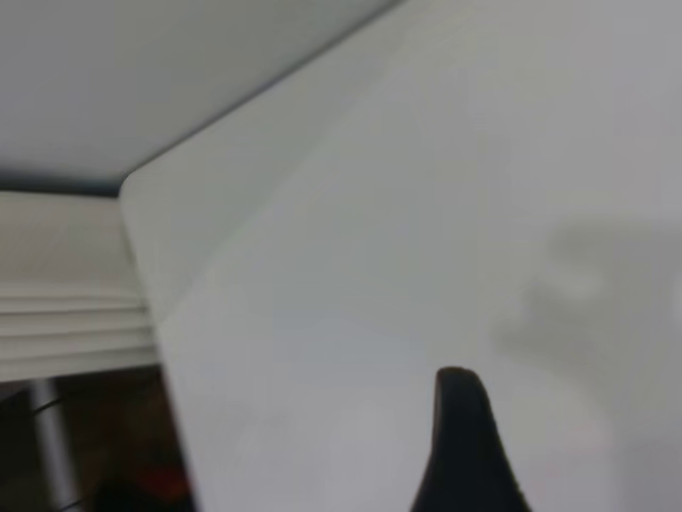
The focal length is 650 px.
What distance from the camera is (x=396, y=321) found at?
23.63 inches

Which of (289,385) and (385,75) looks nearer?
(385,75)

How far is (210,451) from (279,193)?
0.281 metres

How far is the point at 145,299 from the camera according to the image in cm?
75.1

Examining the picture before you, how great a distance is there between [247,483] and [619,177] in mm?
456

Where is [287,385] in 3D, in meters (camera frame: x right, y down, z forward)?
(-0.061, 0.122, 0.650)

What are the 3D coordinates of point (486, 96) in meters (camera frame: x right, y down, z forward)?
(0.118, -0.144, 0.563)

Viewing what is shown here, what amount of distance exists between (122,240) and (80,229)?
4.6 centimetres

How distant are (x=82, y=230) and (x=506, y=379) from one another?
49.4 centimetres

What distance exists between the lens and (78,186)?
2.512ft

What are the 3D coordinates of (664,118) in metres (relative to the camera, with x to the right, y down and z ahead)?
(0.241, -0.110, 0.502)

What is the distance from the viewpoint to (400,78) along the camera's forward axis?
59.8cm

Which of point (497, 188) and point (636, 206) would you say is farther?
point (497, 188)

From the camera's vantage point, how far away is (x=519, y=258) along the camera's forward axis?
55.2cm

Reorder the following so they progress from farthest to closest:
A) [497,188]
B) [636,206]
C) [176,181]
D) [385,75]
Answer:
[176,181] → [385,75] → [497,188] → [636,206]

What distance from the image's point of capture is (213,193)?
69.2 cm

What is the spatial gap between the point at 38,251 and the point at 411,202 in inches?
16.23

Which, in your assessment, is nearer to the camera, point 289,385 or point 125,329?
point 289,385

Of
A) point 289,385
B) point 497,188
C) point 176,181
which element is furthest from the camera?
point 176,181

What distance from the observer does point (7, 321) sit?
681 mm

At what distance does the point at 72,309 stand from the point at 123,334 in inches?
2.42

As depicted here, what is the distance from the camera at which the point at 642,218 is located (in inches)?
20.12

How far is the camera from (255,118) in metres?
0.668
